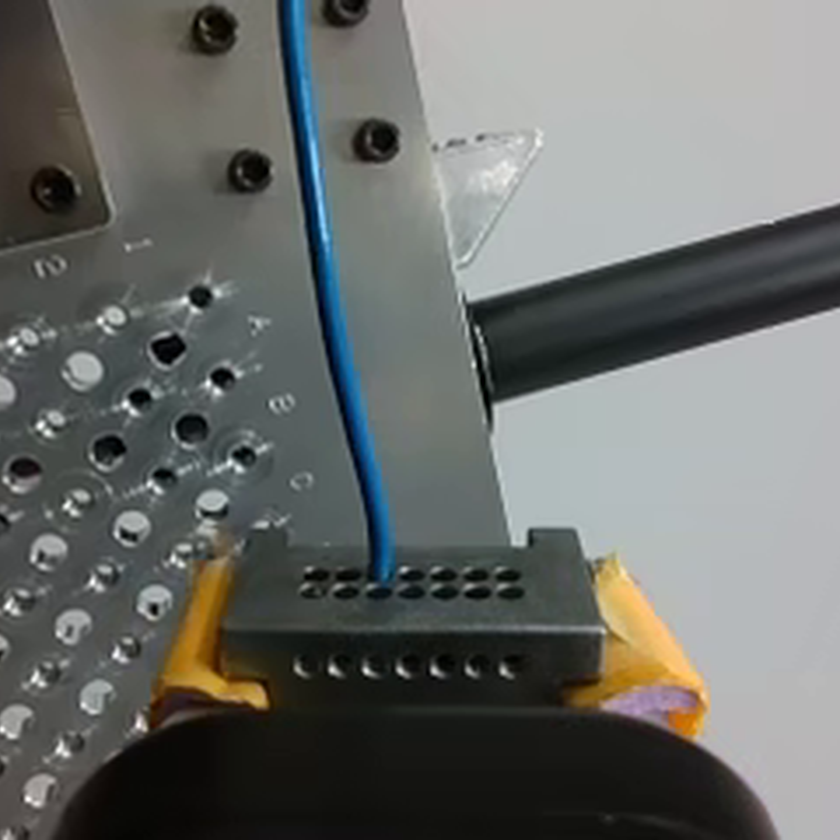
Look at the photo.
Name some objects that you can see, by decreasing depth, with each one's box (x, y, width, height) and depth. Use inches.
- black screw: [354, 119, 48, 45], 9.6 in
- black screw: [228, 150, 45, 42], 9.5 in
- black screw: [32, 164, 52, 50], 9.0 in
- small metal plate: [220, 528, 386, 179], 4.3 in

